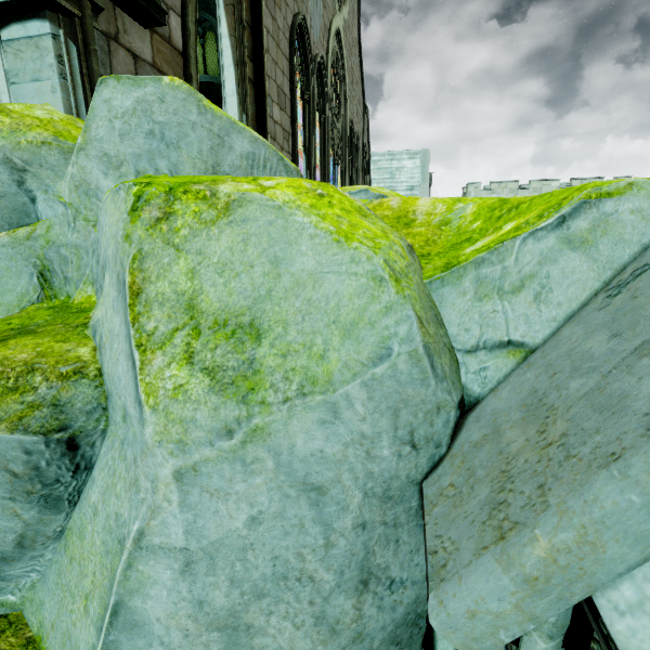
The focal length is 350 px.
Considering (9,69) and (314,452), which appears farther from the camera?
(9,69)

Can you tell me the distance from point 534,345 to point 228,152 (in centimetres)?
291

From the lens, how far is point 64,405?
1.51 meters

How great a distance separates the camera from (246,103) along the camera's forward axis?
7304mm

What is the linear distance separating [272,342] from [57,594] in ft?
5.24

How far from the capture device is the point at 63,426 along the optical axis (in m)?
1.48

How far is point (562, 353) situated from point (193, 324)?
143 cm

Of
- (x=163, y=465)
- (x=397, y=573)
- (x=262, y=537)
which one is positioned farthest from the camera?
(x=397, y=573)

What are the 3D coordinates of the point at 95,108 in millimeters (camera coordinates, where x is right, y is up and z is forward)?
(-1866, 1758, 2834)

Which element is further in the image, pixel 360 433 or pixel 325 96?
pixel 325 96

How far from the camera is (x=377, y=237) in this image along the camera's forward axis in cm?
155

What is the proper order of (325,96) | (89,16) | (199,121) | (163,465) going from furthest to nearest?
(325,96) → (89,16) → (199,121) → (163,465)

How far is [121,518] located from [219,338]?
0.76 metres

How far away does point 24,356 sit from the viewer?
1586 mm

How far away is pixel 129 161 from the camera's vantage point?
2.86 m

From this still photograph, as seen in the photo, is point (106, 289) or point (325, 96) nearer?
point (106, 289)

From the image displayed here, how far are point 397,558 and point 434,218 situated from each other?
2135 mm

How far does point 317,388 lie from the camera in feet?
4.18

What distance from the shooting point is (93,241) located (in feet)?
9.08

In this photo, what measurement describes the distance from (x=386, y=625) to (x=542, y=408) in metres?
1.32

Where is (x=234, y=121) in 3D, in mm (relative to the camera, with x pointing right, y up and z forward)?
(-826, 1853, 3176)

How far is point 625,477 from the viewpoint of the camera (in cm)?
79

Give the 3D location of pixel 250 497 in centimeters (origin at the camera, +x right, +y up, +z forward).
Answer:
(-27, -62, 124)
